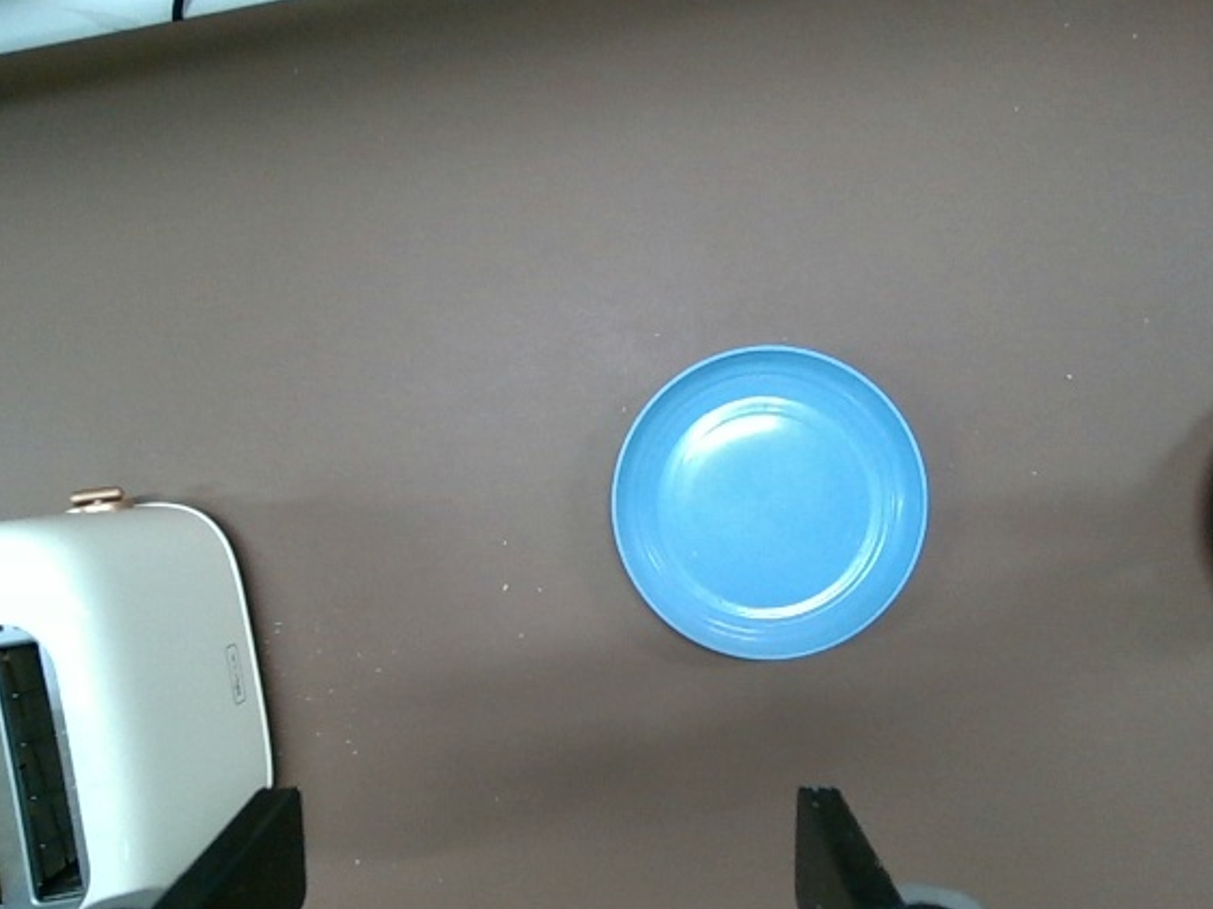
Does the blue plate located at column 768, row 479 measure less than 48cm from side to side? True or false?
True
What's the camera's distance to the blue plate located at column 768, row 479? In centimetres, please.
54.4
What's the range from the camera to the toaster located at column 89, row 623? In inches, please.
16.4
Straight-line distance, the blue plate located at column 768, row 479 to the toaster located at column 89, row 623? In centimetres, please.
39.3
